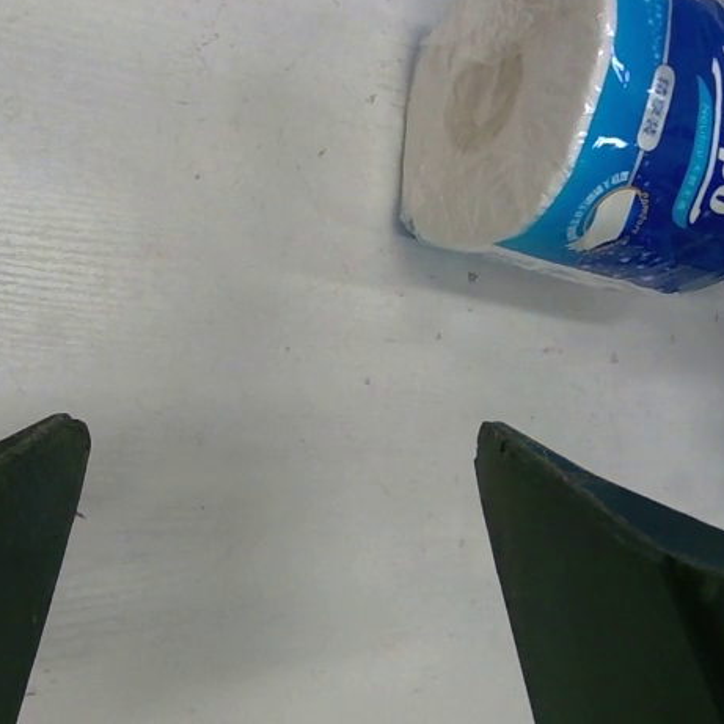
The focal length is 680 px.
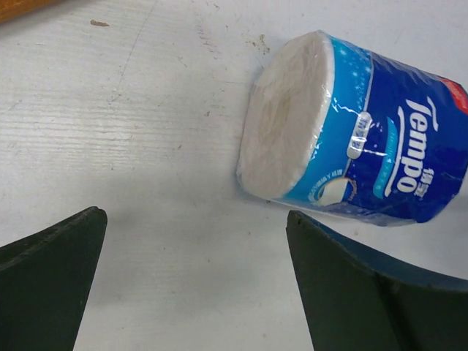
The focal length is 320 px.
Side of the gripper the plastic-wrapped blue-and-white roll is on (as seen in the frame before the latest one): right
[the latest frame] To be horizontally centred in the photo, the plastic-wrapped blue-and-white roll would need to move left.
